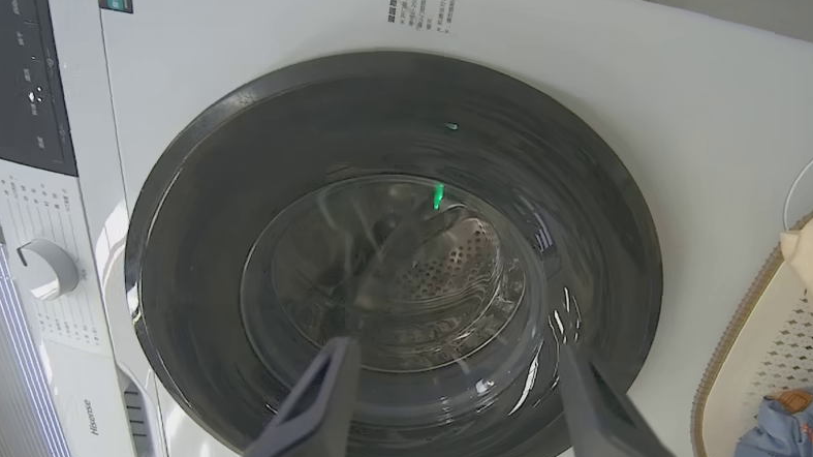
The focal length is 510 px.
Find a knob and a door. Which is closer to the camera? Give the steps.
Knob: pixel (48, 269), depth ~ 43.6 cm
Door: pixel (218, 210), depth ~ 39.0 cm
Comparison: 39.0 < 43.6
Answer: door
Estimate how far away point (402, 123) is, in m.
0.358
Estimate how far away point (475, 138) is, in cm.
36.5
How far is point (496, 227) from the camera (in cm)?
46.9
